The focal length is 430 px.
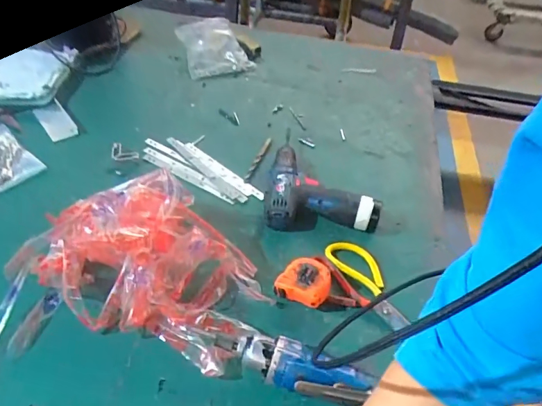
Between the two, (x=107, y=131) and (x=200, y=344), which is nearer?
(x=200, y=344)

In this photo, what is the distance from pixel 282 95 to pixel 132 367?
2.153ft

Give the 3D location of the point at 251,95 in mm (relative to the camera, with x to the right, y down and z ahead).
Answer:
(-42, -231, 920)

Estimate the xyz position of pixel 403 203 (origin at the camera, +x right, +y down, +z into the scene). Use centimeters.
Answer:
(23.3, 0.1, 75.2)

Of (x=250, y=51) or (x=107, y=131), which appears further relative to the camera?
(x=250, y=51)

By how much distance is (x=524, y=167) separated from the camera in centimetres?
23.9

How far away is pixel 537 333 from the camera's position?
0.268 metres

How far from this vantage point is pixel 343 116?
3.022 ft

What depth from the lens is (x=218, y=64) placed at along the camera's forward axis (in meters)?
0.991

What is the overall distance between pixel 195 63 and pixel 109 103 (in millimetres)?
226

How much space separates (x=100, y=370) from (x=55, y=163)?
389 millimetres

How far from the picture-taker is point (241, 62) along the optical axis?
3.271 feet

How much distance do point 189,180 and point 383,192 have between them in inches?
13.57

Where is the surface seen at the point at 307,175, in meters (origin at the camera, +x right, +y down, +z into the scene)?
(0.062, -0.047, 0.736)

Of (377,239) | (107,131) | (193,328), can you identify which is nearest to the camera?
(193,328)

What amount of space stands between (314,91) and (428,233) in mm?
432

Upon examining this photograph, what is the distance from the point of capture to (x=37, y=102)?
0.847 meters

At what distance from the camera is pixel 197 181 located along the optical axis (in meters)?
0.737

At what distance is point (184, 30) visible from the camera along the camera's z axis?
101.7 centimetres

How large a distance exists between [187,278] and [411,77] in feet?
2.459

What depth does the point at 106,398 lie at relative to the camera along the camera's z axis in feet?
1.636

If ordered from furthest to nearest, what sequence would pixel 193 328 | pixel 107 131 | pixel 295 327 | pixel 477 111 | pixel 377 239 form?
pixel 477 111, pixel 107 131, pixel 377 239, pixel 295 327, pixel 193 328

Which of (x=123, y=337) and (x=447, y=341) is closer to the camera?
(x=447, y=341)
